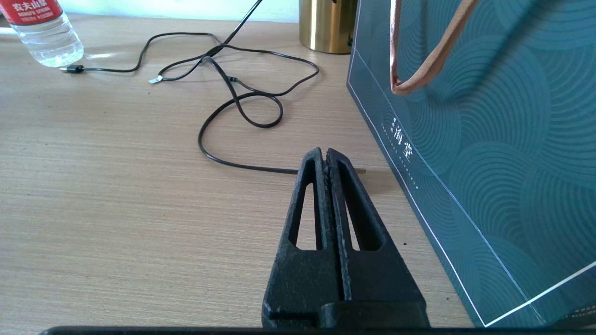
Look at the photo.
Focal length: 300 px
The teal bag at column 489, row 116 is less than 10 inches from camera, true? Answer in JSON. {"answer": true}
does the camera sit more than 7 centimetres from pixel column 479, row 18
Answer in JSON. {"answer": true}
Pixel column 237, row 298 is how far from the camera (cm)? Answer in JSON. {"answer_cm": 22.2}
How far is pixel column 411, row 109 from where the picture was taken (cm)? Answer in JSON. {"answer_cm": 25.4}
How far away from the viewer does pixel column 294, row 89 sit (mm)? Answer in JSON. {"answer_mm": 407}
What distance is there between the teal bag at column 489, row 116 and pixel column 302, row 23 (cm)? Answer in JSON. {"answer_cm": 38.4}
